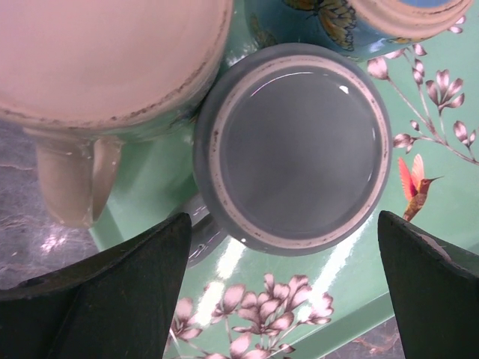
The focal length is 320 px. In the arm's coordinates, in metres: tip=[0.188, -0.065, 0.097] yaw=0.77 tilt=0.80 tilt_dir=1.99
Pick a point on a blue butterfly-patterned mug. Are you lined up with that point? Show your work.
Blue butterfly-patterned mug: pixel (325, 22)
Where the gripper would land if it went straight down: (280, 219)
Error right in the picture ≈ 0.019 m
Error up in the picture ≈ 0.089 m
Picture right, in the arm's axes = (cos(yaw), sin(yaw)) = (cos(0.77), sin(0.77)) = (0.718, 0.696)
Picture up, in the arm's axes = (-sin(yaw), cos(yaw)) = (-0.696, 0.718)
Move = error right · picture right + error up · picture up = 0.019 · (0.718, 0.696) + 0.089 · (-0.696, 0.718) = (-0.048, 0.077) m
Target = tip + move = (0.188, -0.065) + (-0.048, 0.077) = (0.140, 0.012) m
Distance to move = √((-0.048)² + 0.077²) = 0.091 m
Lined up (within 0.02 m)? 0.091 ≥ 0.02, so no
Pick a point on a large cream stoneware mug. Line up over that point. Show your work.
Large cream stoneware mug: pixel (93, 52)
Where the gripper would land if it went straight down: (280, 219)
Error right in the picture ≈ -0.063 m
Error up in the picture ≈ 0.058 m
Picture right, in the arm's axes = (cos(yaw), sin(yaw)) = (cos(0.77), sin(0.77)) = (0.718, 0.696)
Picture up, in the arm's axes = (-sin(yaw), cos(yaw)) = (-0.696, 0.718)
Move = error right · picture right + error up · picture up = -0.063 · (0.718, 0.696) + 0.058 · (-0.696, 0.718) = (-0.086, -0.002) m
Target = tip + move = (0.188, -0.065) + (-0.086, -0.002) = (0.102, -0.067) m
Distance to move = √((-0.086)² + (-0.002)²) = 0.086 m
Lined up before the move (within 0.02 m)? 0.086 ≥ 0.02, so no
